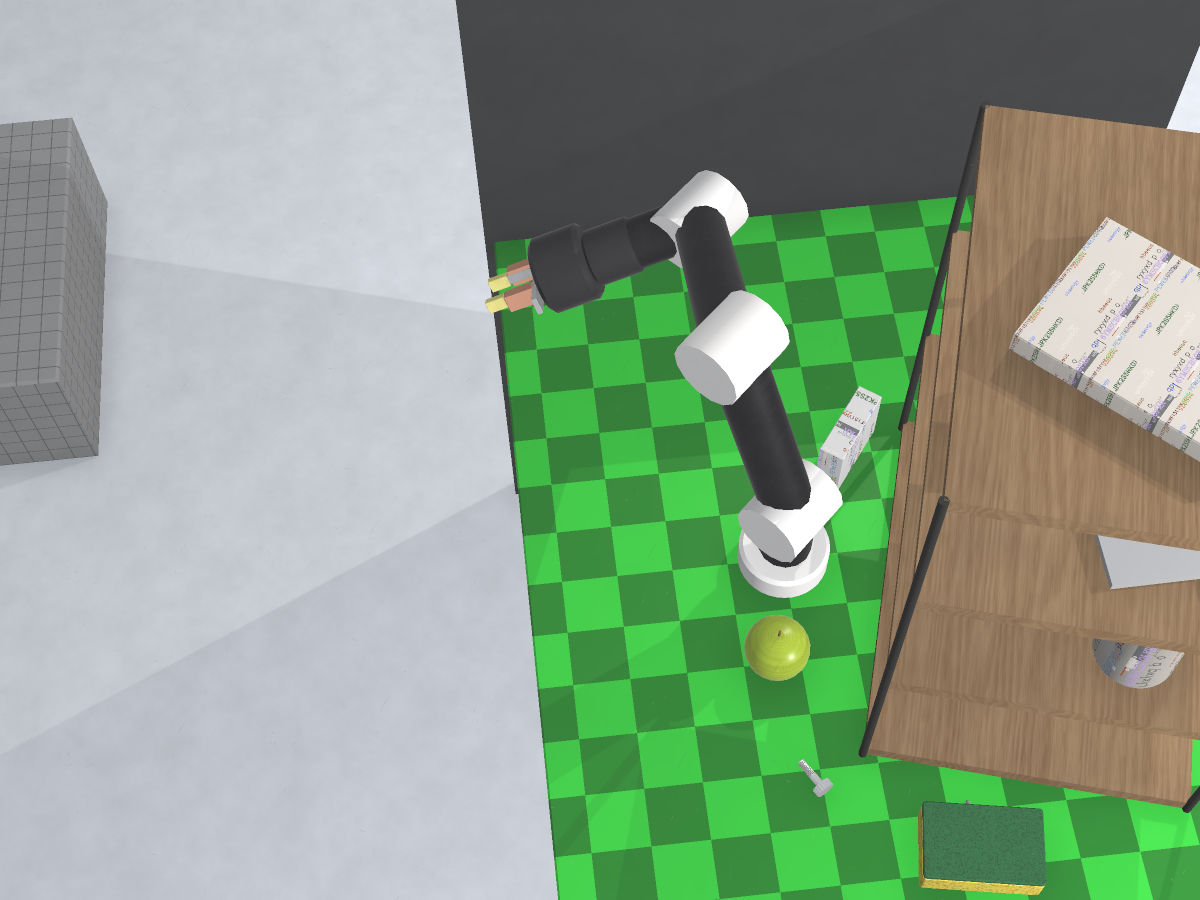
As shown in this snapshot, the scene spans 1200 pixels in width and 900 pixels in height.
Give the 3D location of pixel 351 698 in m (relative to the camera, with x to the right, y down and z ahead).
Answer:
(-0.342, 0.342, 2.443)

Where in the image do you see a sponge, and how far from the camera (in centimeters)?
(981,848), 166.2 centimeters

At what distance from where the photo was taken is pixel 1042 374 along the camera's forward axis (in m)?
1.341

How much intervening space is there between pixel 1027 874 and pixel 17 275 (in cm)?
165.0

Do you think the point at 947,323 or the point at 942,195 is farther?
the point at 942,195

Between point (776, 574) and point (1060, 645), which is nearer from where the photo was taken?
point (1060, 645)

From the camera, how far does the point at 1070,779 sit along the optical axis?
67.51 inches

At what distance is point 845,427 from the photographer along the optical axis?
1848mm

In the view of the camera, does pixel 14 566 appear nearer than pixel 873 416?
No

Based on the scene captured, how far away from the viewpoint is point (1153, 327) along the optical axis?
1.337 meters

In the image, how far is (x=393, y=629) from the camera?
2.494 m

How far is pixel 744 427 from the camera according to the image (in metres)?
1.643

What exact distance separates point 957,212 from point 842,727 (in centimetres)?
52.3

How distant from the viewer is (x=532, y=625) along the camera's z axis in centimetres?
182.3

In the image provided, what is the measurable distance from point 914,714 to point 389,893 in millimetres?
867

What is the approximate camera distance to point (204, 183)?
2.891 meters

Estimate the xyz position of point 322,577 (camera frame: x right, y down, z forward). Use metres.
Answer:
(-0.396, 0.182, 2.535)

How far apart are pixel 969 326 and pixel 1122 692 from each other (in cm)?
41.7
